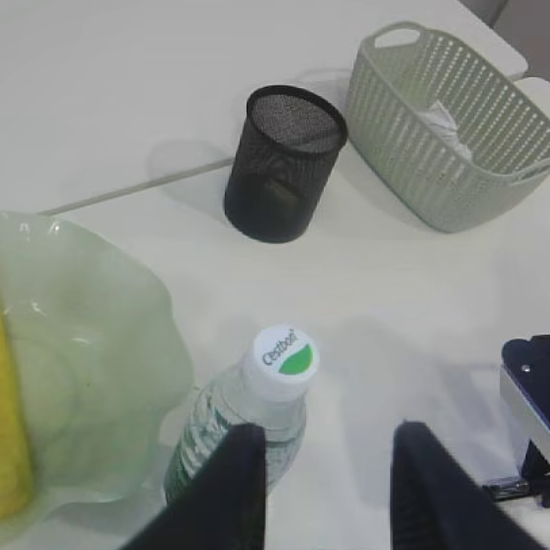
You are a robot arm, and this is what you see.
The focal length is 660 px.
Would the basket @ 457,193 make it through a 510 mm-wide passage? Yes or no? yes
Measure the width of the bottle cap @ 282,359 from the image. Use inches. 1.1 in
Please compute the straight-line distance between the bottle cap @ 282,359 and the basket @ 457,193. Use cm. 37.8 cm
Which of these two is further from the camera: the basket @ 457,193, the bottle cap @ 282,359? the basket
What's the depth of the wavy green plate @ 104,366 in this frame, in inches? 17.6 in
